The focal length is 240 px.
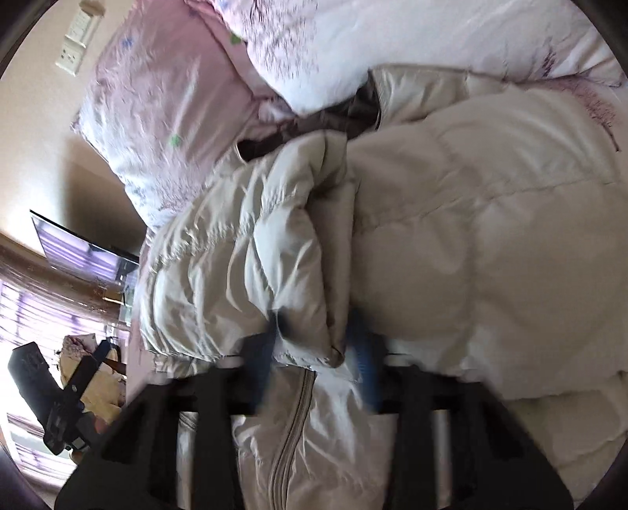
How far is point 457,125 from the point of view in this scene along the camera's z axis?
11.7 centimetres

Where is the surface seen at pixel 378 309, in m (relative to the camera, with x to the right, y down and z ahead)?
(0.032, 0.026, 0.111)

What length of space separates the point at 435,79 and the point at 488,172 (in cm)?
12.4

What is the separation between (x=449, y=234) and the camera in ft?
0.330

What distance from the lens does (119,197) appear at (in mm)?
626

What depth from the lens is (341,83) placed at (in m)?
0.201

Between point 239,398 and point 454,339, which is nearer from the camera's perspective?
point 239,398

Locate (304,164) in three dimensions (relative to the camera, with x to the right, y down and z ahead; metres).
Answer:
(-0.004, -0.045, 0.115)

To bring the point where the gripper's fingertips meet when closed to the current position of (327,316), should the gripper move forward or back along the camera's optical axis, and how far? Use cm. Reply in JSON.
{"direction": "back", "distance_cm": 2.4}

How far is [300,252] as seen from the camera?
10.8 cm

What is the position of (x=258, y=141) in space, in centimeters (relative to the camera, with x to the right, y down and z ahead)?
(-7.0, -14.7, 28.4)

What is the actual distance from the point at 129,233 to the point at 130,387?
63.8cm

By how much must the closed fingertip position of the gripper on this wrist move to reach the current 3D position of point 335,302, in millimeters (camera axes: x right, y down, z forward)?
(9, -15, -23)

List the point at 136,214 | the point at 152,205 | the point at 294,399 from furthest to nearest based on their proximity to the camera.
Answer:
the point at 136,214 > the point at 152,205 > the point at 294,399

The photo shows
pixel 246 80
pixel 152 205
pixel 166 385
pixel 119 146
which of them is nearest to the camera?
pixel 166 385

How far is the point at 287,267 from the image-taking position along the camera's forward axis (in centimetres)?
10.9

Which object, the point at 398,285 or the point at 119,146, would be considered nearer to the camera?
the point at 398,285

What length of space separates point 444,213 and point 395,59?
16.5 centimetres

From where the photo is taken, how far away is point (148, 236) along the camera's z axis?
53.1 centimetres

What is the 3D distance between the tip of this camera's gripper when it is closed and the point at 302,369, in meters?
0.053

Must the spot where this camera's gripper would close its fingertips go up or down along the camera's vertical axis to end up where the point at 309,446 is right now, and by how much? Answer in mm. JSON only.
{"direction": "down", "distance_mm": 81}

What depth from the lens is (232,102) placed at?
0.906 ft

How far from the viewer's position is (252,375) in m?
0.077

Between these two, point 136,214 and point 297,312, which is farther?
point 136,214

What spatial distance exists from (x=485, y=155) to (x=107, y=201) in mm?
985

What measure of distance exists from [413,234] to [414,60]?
173mm

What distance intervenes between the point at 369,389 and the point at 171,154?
1.275ft
